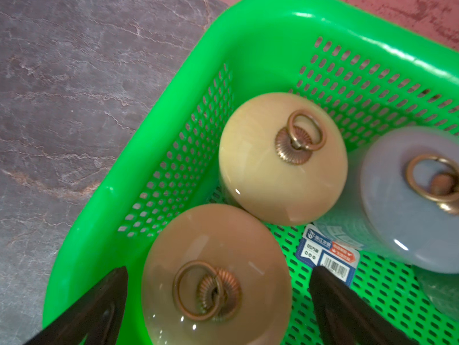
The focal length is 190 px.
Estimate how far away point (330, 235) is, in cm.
17.6
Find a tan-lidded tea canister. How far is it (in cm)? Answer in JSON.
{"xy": [283, 153], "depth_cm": 10.7}
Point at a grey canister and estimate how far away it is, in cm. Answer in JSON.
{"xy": [412, 211], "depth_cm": 10.5}
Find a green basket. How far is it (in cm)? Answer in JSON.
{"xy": [384, 79], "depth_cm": 14.1}
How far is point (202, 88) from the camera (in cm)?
12.7
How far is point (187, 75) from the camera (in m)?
0.121
